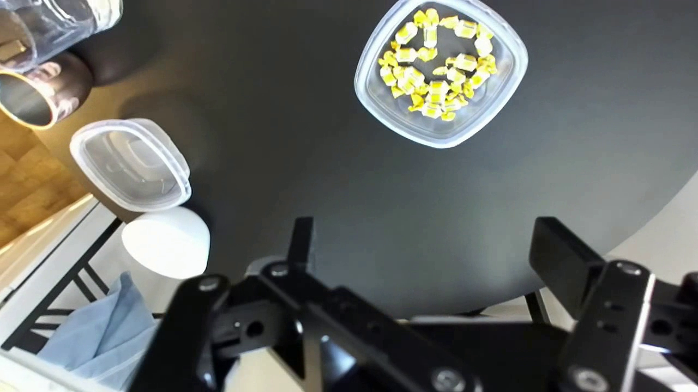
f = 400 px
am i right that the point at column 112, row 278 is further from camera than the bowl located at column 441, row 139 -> Yes.
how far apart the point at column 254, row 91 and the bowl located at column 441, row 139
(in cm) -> About 27.5 cm.
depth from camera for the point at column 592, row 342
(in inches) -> About 3.1 in.
